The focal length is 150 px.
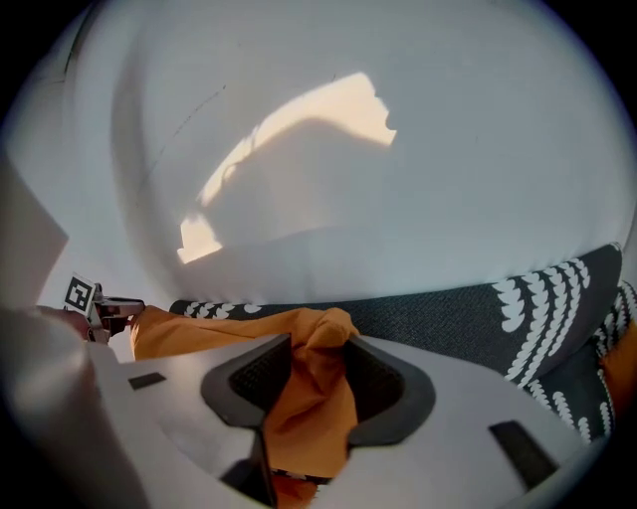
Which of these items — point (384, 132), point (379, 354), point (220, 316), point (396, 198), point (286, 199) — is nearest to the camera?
point (379, 354)

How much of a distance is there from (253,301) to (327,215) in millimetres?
202

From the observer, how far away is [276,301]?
0.23 metres

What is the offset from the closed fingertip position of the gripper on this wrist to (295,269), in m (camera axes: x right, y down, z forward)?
(-0.023, -0.037, 0.082)

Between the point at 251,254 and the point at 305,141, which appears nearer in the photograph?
the point at 305,141

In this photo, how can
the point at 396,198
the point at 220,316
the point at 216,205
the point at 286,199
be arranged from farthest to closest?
the point at 220,316, the point at 216,205, the point at 286,199, the point at 396,198

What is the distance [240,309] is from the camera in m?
0.24

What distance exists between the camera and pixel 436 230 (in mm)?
124

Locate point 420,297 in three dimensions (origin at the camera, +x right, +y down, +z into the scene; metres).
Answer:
(0.125, 0.049, 0.161)

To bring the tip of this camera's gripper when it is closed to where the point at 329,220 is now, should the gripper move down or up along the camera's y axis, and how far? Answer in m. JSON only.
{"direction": "up", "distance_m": 0.090}

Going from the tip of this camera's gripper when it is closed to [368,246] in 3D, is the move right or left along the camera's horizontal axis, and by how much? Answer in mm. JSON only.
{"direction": "right", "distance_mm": 59}

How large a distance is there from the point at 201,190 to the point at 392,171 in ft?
0.71

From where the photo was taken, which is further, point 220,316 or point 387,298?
point 220,316

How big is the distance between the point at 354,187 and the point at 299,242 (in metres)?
0.08

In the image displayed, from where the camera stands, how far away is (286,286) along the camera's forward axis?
0.683ft

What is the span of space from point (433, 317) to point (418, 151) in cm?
17.2

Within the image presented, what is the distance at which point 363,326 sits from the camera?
169mm

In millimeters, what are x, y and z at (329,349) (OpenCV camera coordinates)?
(8, 64, 96)

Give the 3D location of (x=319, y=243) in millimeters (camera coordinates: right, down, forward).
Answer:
(2, -16, 161)

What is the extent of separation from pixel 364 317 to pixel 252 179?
202 millimetres

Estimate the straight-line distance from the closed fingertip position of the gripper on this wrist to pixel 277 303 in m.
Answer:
0.14

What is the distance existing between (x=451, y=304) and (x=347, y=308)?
129mm

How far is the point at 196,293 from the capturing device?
30.1 cm

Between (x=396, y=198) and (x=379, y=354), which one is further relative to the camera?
(x=396, y=198)

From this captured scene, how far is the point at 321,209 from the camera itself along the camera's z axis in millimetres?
141

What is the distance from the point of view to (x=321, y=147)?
111 millimetres

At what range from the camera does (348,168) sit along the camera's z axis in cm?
11.6
